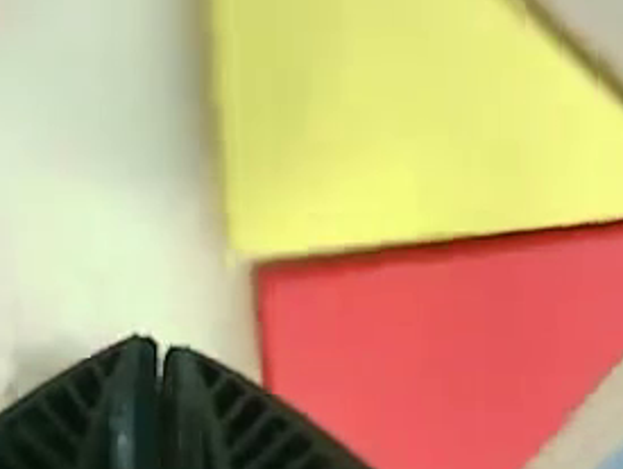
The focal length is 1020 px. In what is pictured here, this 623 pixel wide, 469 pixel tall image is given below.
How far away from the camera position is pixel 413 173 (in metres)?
0.140

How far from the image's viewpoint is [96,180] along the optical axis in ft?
0.466

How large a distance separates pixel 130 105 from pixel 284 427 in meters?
0.054

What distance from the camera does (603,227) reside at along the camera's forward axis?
0.147 metres

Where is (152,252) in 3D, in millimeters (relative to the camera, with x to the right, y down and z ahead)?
(-23, 3, 146)

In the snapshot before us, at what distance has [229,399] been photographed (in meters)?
0.115

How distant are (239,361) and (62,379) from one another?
4.5 cm

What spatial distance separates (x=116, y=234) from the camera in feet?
0.475

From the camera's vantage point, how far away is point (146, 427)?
11.4cm

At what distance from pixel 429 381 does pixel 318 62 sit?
0.049 m

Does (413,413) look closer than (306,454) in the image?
No

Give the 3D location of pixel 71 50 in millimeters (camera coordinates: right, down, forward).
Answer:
(-33, -25, 137)

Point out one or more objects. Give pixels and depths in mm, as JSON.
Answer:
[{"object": "yellow triangle", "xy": [404, 66], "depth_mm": 136}, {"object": "red triangle", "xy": [472, 338], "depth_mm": 148}]

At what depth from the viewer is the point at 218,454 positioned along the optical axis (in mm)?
105

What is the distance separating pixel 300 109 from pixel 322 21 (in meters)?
0.012

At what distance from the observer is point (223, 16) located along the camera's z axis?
131 millimetres

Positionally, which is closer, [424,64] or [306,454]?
[306,454]
